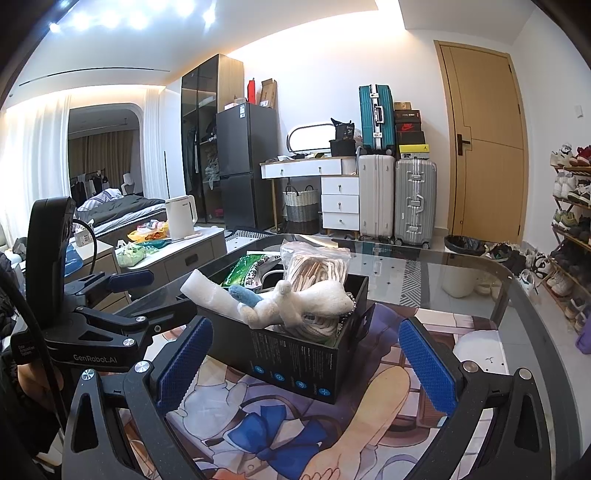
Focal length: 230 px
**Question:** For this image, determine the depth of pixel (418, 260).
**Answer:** 48.7 cm, roughly.

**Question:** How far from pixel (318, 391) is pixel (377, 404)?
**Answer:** Close to 5.6 cm.

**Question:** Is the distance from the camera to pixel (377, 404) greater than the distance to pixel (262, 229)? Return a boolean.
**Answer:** False

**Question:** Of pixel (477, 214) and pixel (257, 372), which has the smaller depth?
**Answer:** The closer one is pixel (257, 372).

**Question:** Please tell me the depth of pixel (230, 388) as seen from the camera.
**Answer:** Somewhere near 18.0 cm.

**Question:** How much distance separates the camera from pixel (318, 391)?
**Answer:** It's 16.4 cm away.

